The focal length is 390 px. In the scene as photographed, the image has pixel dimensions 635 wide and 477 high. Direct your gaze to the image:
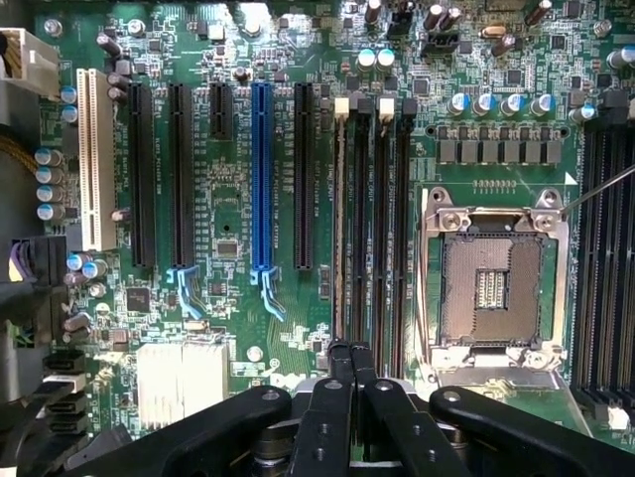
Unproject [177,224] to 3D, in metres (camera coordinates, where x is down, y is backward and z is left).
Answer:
(-0.009, -0.190, 0.068)

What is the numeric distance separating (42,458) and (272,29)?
0.238 meters

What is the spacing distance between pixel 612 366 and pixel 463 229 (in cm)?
10.7

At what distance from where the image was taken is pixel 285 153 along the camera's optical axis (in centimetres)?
19.6

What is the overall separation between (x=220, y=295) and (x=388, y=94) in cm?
13.1

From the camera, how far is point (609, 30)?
0.615ft

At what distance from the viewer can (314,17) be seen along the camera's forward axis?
0.626 ft

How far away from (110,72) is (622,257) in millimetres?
272

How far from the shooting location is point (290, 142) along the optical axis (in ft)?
0.643

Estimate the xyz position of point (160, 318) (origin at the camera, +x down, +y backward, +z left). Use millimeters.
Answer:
(40, -204, 82)

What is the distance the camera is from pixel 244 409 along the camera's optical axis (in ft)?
0.313

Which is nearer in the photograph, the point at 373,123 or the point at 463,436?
the point at 463,436

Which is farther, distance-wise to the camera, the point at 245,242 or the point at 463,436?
the point at 245,242

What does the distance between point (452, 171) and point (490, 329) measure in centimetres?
8.2

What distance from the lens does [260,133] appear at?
0.187 m

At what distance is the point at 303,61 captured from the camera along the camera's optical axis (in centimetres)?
19.3

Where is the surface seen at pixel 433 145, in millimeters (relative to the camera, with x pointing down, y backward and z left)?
(-48, -194, -58)

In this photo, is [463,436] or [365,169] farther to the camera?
[365,169]

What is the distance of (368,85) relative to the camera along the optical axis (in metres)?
0.193

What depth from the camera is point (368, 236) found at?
19.6 cm

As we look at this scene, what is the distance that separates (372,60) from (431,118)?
40 millimetres
